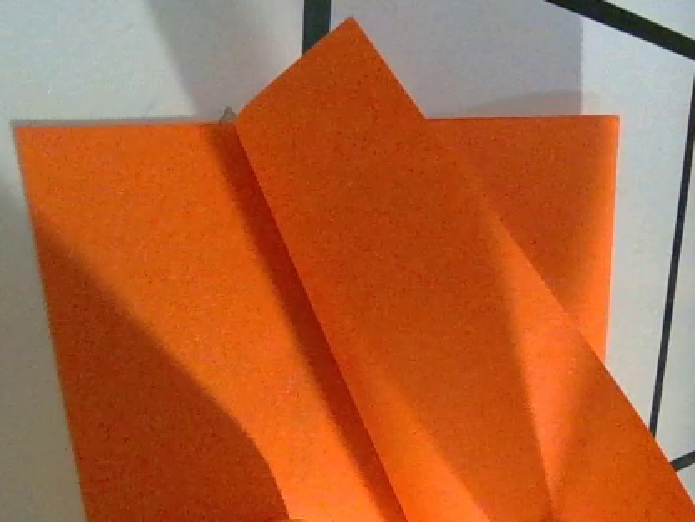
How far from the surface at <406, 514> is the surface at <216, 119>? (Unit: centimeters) 6.5
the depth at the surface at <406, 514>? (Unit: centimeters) 10.1
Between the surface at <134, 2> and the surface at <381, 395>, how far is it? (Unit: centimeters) 5.4
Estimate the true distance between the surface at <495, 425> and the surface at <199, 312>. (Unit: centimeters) 4.2
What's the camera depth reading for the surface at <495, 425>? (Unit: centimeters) 8.8
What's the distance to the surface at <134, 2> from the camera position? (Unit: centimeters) 7.3
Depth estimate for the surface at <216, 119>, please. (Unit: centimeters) 7.9
